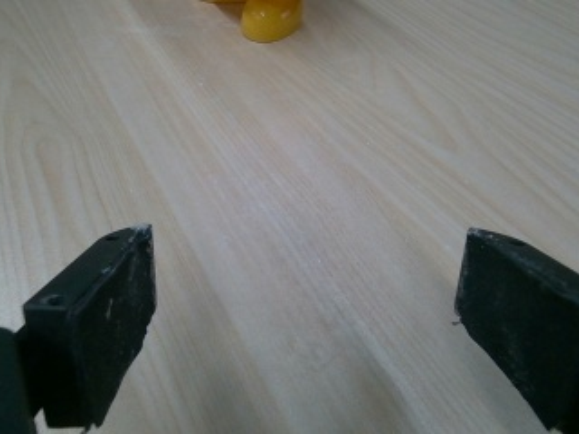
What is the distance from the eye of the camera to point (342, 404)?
0.118 m

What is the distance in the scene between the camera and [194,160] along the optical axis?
0.562ft

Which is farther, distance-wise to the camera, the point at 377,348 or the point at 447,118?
the point at 447,118

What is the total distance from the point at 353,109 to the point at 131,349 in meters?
0.161

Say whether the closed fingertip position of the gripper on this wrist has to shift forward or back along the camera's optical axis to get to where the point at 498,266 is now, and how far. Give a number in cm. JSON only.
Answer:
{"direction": "back", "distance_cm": 2.9}

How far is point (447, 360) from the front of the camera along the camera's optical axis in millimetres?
129

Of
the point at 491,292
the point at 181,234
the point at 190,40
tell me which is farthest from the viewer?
the point at 190,40

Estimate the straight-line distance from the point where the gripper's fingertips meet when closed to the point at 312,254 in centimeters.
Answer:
3.7

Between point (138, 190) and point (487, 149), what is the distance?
0.163 m

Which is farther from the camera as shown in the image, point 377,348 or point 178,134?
point 178,134

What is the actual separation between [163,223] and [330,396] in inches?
3.38

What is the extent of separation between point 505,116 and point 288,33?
13.1 centimetres

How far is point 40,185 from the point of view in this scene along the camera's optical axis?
154 millimetres

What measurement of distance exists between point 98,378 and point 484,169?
17.8 centimetres

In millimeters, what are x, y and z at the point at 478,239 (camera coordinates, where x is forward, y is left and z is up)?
(90, -42, -5)

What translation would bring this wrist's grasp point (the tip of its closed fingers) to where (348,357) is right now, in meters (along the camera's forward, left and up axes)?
(0.014, -0.016, -0.036)

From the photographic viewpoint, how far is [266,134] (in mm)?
185

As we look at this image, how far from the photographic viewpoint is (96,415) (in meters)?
0.067

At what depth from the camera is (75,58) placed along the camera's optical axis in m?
0.208

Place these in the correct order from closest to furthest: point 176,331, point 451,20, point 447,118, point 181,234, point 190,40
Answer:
point 176,331 → point 181,234 → point 447,118 → point 190,40 → point 451,20

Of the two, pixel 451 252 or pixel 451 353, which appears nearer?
pixel 451 353

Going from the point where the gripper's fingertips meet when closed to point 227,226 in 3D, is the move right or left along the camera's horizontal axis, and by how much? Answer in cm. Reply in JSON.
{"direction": "left", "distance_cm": 2.7}

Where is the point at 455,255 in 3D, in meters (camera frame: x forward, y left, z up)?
(0.155, -0.063, -0.015)

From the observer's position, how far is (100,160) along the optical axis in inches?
6.53

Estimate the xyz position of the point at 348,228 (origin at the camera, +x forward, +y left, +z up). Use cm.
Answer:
(15.7, -2.3, -0.5)

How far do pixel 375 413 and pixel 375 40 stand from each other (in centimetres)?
21.4

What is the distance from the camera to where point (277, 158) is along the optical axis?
17.7cm
